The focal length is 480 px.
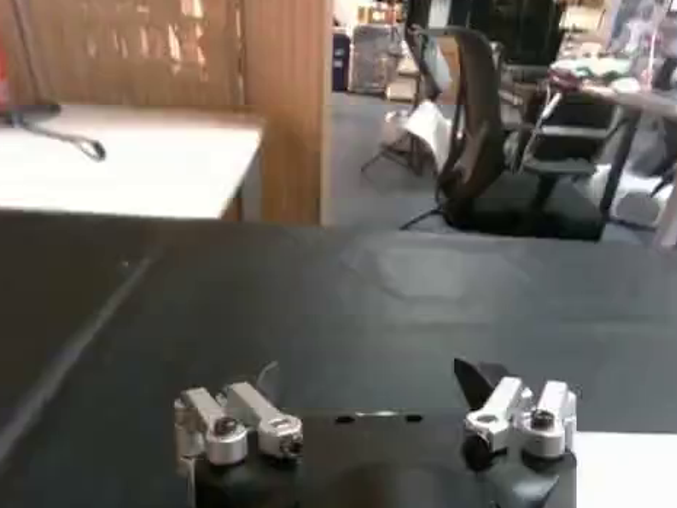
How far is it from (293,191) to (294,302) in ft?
2.350

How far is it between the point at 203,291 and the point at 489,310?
252 millimetres

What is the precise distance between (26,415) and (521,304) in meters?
0.382

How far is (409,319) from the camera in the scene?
39.9 centimetres

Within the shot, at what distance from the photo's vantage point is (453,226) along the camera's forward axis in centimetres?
178.6

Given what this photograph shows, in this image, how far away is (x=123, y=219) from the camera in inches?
21.55

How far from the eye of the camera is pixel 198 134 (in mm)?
950

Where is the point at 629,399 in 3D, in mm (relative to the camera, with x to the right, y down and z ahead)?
(202, 101, 326)

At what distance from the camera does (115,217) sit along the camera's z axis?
1.810 feet

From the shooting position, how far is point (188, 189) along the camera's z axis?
679 millimetres

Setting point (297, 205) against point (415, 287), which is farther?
point (297, 205)

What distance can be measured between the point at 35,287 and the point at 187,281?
12.6cm

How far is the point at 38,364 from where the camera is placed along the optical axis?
333mm

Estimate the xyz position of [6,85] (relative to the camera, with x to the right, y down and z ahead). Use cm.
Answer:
(-77.1, -39.3, 112.4)

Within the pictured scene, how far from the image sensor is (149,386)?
1.048 ft

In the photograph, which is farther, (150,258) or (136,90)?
(136,90)

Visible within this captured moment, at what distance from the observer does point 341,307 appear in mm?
411

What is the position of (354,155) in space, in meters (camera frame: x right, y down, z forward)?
(0.133, -0.808, 3.932)

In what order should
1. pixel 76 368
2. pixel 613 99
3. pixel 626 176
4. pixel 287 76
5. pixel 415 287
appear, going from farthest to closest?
pixel 626 176, pixel 613 99, pixel 287 76, pixel 415 287, pixel 76 368

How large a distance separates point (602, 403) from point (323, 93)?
0.775m

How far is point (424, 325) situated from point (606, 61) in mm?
2374

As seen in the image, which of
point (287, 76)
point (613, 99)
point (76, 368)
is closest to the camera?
point (76, 368)

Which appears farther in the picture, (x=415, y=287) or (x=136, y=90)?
(x=136, y=90)
